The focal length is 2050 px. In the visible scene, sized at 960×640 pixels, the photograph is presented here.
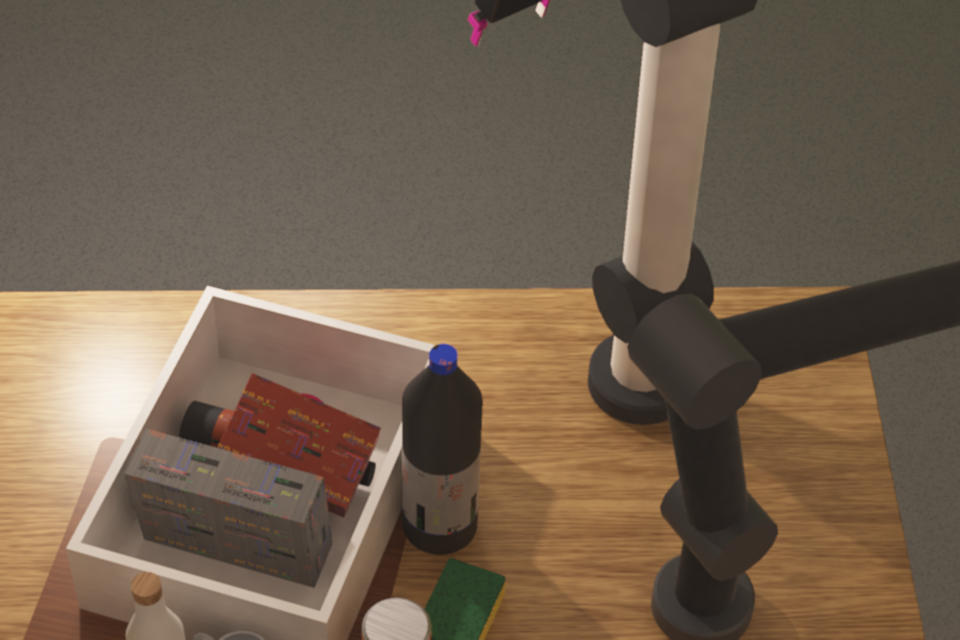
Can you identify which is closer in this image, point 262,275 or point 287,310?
point 287,310

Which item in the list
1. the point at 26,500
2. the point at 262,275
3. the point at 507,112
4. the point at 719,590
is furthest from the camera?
the point at 507,112

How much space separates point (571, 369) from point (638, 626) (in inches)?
14.92

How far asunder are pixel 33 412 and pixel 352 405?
388 millimetres

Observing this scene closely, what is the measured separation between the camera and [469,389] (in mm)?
2195

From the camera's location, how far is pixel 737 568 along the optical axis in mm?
2191

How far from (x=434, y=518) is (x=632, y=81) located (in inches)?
65.68

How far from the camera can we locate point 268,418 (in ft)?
7.62

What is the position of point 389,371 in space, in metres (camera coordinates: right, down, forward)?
(-0.109, 0.062, 2.461)

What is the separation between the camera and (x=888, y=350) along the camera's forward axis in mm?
3395

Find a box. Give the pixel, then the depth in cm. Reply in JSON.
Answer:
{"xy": [230, 507], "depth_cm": 222.8}

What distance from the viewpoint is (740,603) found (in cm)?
229.6

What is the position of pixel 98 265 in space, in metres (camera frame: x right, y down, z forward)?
(-0.648, -0.093, 3.472)

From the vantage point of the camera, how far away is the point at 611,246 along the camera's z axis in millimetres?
3531

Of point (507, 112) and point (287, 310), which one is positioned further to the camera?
point (507, 112)

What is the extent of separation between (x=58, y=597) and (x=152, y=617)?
27.8 centimetres

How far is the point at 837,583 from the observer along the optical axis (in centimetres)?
235.8

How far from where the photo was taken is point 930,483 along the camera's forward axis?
3.22 m
